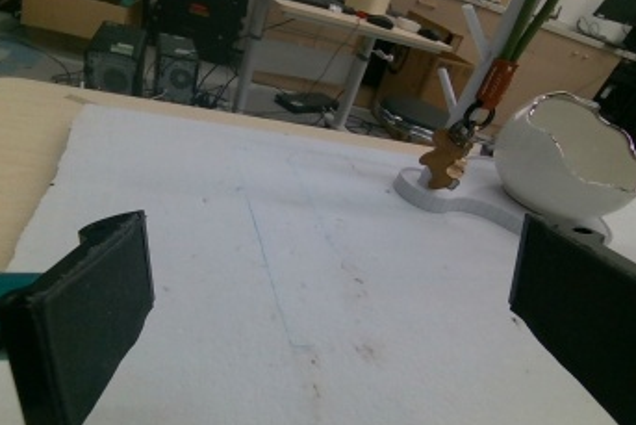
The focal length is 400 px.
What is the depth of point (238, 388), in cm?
17.6
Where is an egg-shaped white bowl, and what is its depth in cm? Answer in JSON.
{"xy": [562, 177], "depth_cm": 35.7}
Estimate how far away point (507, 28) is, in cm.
29.9
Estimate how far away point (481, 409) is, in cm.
20.3
